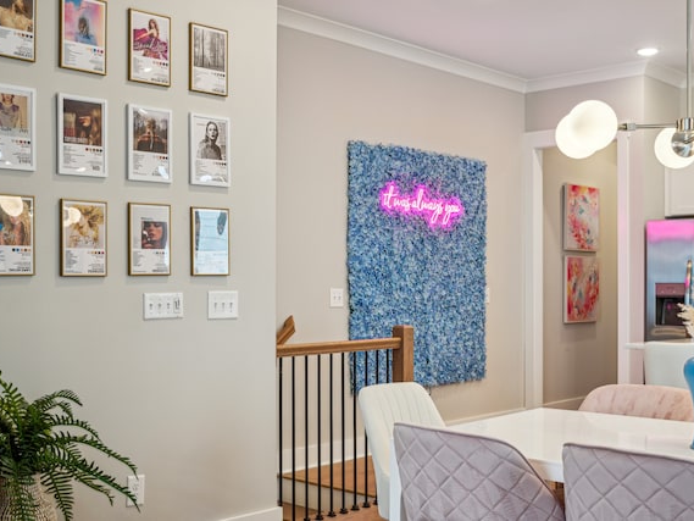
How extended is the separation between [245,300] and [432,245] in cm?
222

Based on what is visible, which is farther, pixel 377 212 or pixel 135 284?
pixel 377 212

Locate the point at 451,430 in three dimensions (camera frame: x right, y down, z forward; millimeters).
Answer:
(308, 497, 2584)

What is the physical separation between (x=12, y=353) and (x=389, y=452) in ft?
4.62

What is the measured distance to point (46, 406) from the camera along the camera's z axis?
2.94m

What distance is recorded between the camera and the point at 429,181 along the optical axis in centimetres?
588

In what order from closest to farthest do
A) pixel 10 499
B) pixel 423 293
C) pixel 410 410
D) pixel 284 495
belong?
pixel 10 499
pixel 410 410
pixel 284 495
pixel 423 293

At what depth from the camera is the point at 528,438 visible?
2.85 meters

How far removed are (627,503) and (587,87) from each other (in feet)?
15.8

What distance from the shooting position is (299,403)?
16.8 ft

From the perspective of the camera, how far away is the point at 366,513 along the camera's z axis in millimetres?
4441

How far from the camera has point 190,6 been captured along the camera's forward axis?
3.73 meters

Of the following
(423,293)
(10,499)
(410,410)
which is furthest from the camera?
(423,293)

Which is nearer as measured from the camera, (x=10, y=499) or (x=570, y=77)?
(x=10, y=499)

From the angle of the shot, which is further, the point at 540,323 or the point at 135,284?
the point at 540,323

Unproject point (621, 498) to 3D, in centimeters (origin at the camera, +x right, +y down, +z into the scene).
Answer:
(66, 57, 211)

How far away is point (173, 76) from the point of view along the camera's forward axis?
3686mm

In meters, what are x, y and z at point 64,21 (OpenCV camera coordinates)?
(-1.07, -0.90, 3.33)

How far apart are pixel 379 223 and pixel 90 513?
8.90ft

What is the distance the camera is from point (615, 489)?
2.11 m

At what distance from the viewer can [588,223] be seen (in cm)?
746

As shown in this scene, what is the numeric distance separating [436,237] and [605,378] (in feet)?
8.74

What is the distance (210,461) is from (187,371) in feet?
1.36
